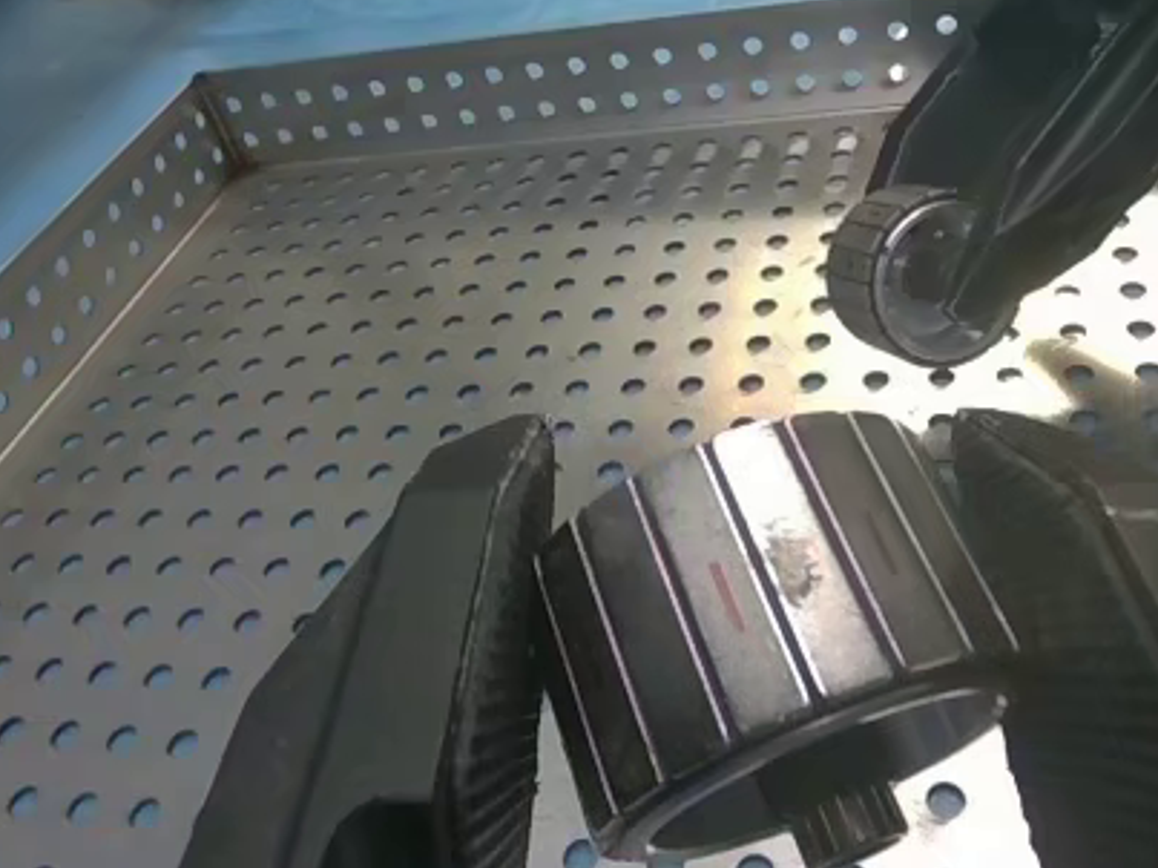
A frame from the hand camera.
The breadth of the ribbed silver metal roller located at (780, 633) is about 3.4 cm.
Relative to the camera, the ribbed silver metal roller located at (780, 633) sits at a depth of 8.1 cm.
